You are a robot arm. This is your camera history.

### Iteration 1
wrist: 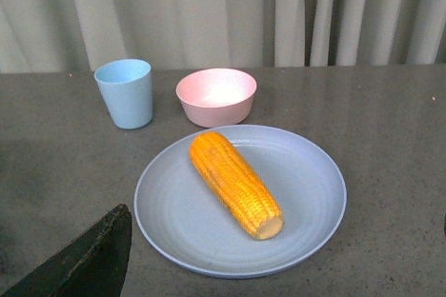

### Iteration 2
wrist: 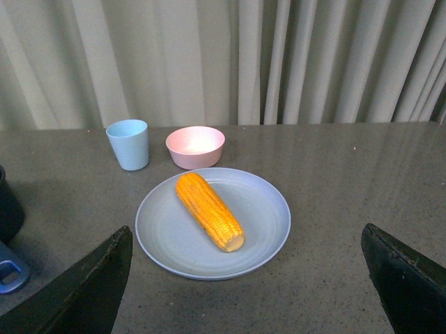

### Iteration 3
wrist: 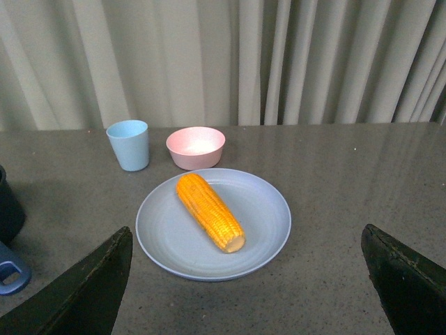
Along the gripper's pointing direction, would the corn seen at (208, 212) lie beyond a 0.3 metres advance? No.
